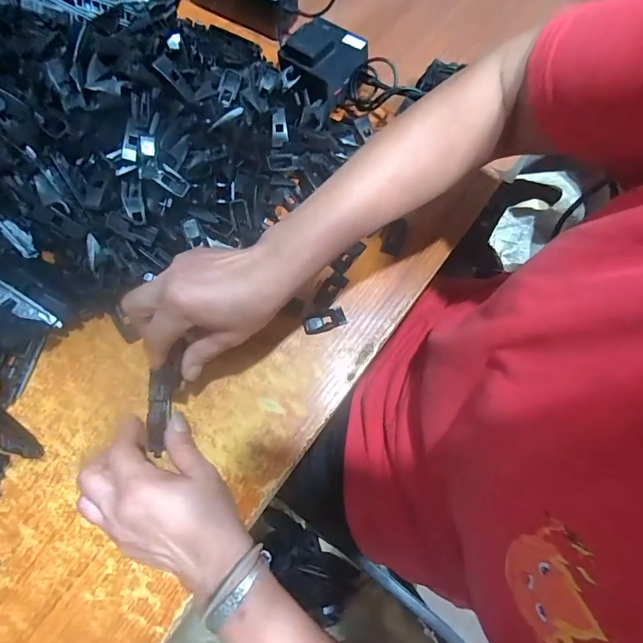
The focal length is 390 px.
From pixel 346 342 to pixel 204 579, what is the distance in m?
0.219

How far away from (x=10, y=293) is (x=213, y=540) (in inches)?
11.19

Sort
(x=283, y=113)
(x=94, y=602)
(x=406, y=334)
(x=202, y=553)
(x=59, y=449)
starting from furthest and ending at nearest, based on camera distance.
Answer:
(x=406, y=334)
(x=283, y=113)
(x=59, y=449)
(x=94, y=602)
(x=202, y=553)

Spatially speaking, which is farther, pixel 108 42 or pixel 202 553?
pixel 108 42

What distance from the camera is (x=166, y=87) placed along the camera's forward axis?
36.8cm

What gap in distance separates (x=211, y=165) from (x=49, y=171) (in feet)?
0.458

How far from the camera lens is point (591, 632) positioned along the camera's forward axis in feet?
0.565

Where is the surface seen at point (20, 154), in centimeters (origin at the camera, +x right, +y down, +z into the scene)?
(-26.4, -14.7, 34.1)

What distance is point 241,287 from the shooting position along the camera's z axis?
10.98 inches

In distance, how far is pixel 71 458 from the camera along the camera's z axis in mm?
348

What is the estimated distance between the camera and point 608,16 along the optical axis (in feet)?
0.711

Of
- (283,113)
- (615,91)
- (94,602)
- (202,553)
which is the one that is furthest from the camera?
(283,113)

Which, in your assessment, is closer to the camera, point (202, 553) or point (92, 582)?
point (202, 553)

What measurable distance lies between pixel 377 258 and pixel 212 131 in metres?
0.207

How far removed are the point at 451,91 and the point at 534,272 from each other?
0.493 ft

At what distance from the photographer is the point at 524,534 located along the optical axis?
0.695ft

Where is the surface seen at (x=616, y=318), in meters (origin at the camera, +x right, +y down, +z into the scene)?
(0.153, -0.002, 0.199)

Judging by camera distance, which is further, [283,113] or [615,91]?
[283,113]

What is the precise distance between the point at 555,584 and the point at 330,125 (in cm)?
43.3

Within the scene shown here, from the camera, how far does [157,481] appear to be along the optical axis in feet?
0.915

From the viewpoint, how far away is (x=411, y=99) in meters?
0.404

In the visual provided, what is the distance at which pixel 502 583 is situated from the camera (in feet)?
0.732

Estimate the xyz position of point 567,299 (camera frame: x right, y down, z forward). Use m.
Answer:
(0.147, -0.013, 0.229)
